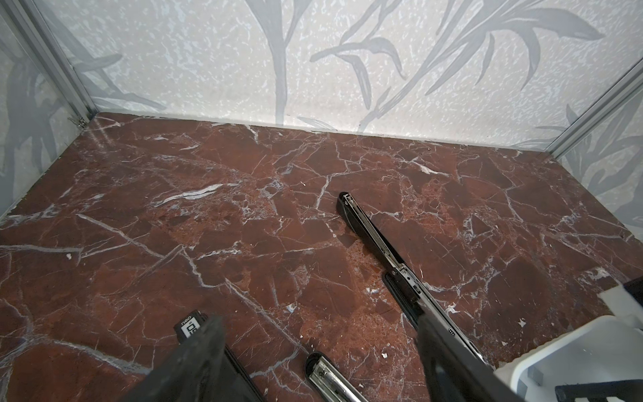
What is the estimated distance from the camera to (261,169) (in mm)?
421

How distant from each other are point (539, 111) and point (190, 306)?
0.868 metres

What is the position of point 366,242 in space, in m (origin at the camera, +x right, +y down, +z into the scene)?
(0.070, 0.061, 0.346)

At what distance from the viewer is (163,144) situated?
41.8cm

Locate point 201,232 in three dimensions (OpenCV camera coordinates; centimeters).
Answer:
(-17.3, 4.5, 32.6)

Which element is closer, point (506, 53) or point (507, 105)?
point (506, 53)

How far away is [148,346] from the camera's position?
0.786 ft

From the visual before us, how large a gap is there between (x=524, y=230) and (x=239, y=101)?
633 mm

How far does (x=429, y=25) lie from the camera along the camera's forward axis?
1.419 feet

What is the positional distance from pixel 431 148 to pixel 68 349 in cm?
67.2

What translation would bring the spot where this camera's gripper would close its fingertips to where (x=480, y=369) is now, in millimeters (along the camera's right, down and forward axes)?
(46, -6, -30)

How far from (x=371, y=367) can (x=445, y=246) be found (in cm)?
22.5

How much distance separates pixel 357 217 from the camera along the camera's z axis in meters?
0.354

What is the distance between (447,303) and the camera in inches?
12.75

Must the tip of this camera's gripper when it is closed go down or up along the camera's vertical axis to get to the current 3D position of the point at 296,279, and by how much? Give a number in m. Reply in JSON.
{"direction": "down", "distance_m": 0.051}

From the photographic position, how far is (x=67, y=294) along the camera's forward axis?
25.5 cm

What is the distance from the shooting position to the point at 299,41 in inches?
16.93

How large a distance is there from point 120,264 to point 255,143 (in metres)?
0.281

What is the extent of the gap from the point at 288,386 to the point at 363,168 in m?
0.360

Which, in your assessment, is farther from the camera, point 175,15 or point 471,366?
point 175,15

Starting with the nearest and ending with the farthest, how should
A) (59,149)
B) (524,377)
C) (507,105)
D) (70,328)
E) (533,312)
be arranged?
(70,328) < (524,377) < (533,312) < (59,149) < (507,105)

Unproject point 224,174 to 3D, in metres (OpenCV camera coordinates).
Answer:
(-0.170, -0.043, 0.401)

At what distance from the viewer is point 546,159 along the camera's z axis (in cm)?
61.4

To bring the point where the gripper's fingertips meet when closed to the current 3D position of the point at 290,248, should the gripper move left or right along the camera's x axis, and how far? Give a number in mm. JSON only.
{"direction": "left", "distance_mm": 44}

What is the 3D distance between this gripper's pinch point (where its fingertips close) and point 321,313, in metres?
0.211

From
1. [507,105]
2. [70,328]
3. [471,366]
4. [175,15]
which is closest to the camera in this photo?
[471,366]

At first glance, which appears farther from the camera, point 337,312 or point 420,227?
point 420,227
